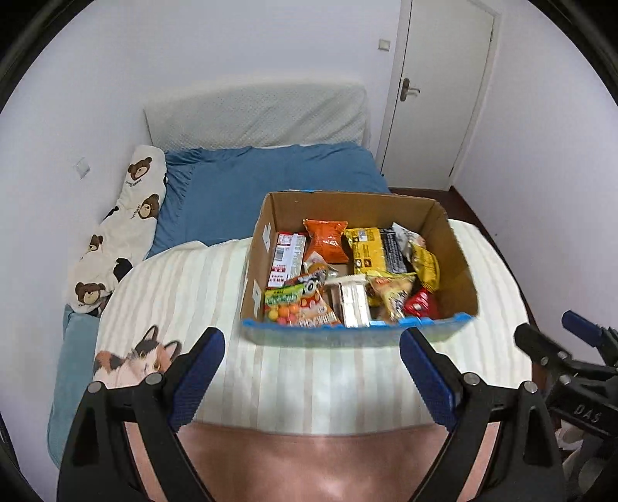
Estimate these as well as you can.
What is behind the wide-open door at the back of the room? Nothing visible; the door is closed.
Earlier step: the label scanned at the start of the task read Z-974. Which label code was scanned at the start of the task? Z-974
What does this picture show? A robot or hand-held gripper's view of a bed in a white-walled room, with a box of colorful snack-like packets resting on the bedding.
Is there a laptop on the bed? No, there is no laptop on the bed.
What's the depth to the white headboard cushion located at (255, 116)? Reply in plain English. Maybe 1149 millimetres.
